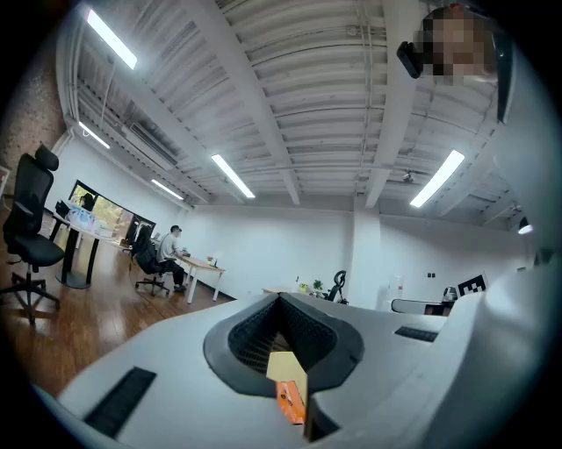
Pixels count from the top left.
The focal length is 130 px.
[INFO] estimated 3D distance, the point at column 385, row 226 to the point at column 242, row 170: 3.12 meters.
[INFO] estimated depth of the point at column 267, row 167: 2.42 meters.
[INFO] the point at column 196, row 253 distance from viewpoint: 3.49 meters.
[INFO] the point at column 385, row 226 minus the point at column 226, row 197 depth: -1.68 meters.
